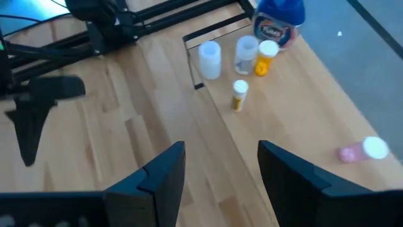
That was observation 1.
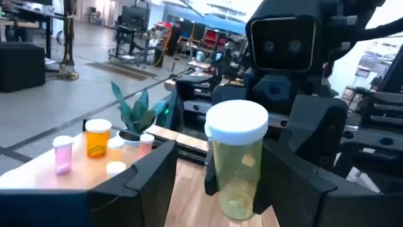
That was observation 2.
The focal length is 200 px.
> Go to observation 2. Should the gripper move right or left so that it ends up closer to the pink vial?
left
